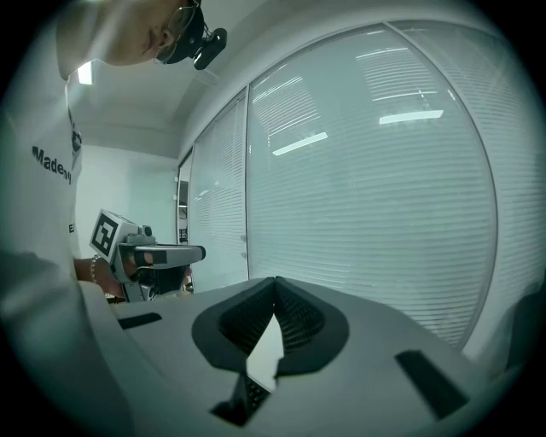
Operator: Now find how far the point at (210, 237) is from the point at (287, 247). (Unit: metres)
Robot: ~0.716 m
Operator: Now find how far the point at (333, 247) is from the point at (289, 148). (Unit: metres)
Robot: ~0.462 m
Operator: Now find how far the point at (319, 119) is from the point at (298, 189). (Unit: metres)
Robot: ~0.322 m
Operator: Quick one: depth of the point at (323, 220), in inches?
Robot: Looks like 18.1 in.
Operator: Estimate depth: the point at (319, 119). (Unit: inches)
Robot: Roughly 17.9 in from the viewpoint.
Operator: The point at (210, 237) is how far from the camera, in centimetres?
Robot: Depth: 98.2 cm.
